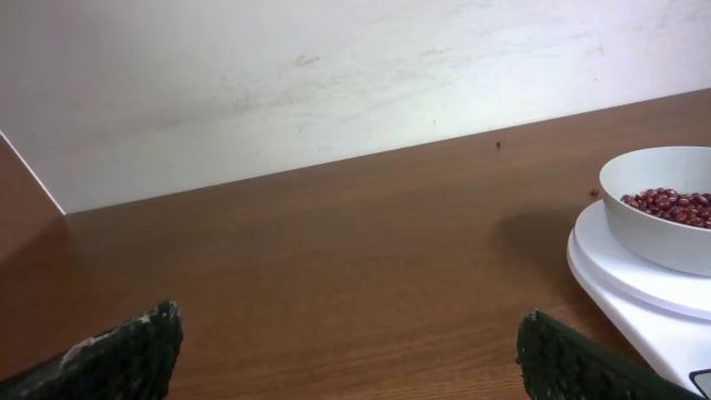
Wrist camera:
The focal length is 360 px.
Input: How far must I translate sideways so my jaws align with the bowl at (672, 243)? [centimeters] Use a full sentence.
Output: In the left-right direction, the bowl at (672, 243) is displaced from the claw by 20.5 centimetres right.
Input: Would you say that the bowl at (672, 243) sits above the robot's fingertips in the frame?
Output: Yes.
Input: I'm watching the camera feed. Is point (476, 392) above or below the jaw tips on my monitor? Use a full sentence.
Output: Point (476, 392) appears below the jaw tips in the picture.
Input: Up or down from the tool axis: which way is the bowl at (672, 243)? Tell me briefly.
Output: Shift down.
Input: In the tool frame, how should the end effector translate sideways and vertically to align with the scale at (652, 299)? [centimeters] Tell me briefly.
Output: The gripper should go 20.0 centimetres right and 9.3 centimetres down.
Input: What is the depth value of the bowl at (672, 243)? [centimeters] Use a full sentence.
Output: From the look of it, the bowl at (672, 243) is 23.1 centimetres from the camera.
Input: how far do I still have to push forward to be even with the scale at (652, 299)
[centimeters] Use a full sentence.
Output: Along where the gripper points, the separation between its tips and the scale at (652, 299) is 11.6 centimetres.
